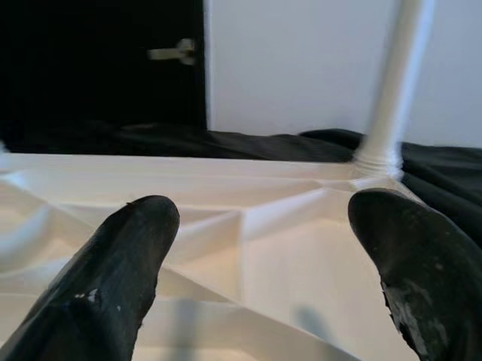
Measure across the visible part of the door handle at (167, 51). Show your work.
True size ≈ 12.2 cm
Edges: (147, 51), (193, 51)
Size in the image = 193 - 147 = 46 px
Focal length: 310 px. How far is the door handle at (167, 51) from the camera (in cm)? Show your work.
Distance from the camera = focal length * true size / size in the image = 310 * 12.2 / 46 = 82.2 cm
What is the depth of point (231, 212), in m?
0.249
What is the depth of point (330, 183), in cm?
29.6
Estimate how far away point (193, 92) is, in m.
0.793
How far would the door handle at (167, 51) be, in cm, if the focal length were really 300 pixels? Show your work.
Distance from the camera = focal length * true size / size in the image = 300 * 12.2 / 46 = 79.6 cm
